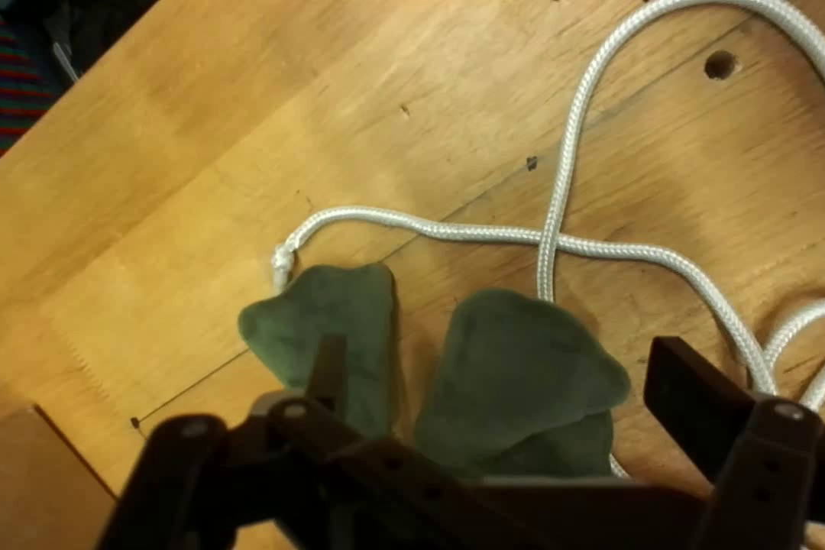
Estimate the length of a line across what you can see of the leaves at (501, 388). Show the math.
True span ≈ 6.8 cm
Endpoints: (436, 368), (613, 425)
Apparent span = sqrt((613 - 436)^2 + (425 - 368)^2) = 186 px
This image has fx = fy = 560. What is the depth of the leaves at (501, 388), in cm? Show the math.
Distance from the camera = focal length * true span / apparent span = 560 * 6.8 / 186 = 20.5 cm
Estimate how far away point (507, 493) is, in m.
0.092
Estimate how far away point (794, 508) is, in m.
0.082
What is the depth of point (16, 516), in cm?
25.4
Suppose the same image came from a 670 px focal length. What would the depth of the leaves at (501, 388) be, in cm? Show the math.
Distance from the camera = focal length * true span / apparent span = 670 * 6.8 / 186 = 24.5 cm
